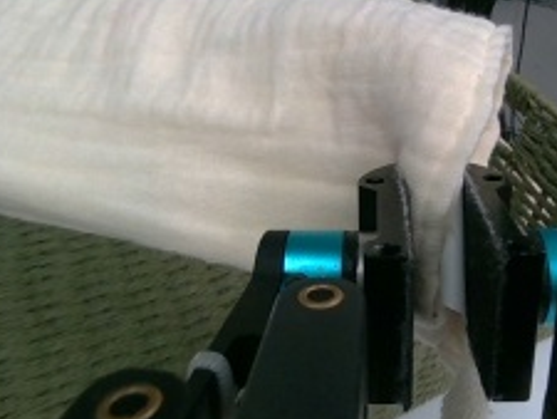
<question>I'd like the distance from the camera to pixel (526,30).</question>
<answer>Looks like 1894 mm.</answer>
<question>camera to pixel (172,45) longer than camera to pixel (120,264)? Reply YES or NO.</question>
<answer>NO</answer>
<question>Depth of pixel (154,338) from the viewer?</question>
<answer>321 mm from the camera.</answer>
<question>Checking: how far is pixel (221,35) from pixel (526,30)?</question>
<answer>Just about 2094 mm.</answer>
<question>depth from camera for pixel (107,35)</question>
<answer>It's 155 mm away.</answer>
